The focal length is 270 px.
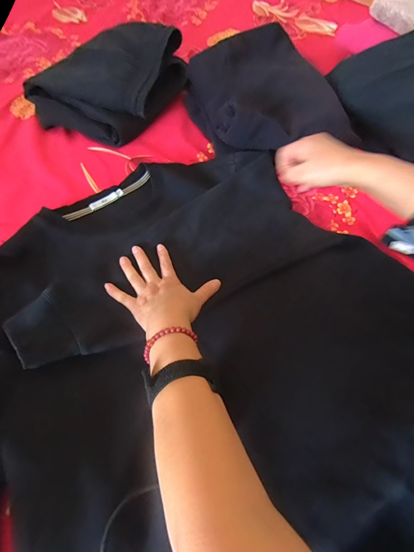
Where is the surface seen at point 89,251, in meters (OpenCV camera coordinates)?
(-0.192, -0.039, 0.441)

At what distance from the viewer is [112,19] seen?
2.847 feet

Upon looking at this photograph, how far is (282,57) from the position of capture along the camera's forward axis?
0.615 m

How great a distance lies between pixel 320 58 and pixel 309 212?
22.91 inches

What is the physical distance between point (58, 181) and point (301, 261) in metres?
0.470

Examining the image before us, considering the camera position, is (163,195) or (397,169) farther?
(163,195)

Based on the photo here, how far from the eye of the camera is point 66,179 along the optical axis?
1.707 feet

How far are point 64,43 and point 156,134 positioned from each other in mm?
536

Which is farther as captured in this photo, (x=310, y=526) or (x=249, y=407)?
(x=249, y=407)

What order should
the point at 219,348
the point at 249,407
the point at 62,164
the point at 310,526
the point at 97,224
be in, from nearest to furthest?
1. the point at 310,526
2. the point at 249,407
3. the point at 219,348
4. the point at 97,224
5. the point at 62,164

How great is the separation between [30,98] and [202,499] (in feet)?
2.528

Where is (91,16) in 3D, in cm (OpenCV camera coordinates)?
(-38.0, -85.2, 89.1)

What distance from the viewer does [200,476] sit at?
0.172 meters

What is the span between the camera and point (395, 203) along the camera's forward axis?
1.097ft

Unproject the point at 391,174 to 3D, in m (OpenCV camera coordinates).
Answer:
(0.223, -0.123, 0.329)

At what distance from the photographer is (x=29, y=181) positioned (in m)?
0.516

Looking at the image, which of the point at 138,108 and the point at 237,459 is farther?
the point at 138,108

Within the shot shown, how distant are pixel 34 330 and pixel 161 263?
19.1cm

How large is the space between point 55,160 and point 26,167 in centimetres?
5.5

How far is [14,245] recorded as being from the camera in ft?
1.329

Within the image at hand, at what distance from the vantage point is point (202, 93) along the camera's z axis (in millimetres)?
588

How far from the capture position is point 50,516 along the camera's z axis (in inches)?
9.60

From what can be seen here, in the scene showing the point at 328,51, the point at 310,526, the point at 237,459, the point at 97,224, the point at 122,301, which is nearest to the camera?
the point at 237,459
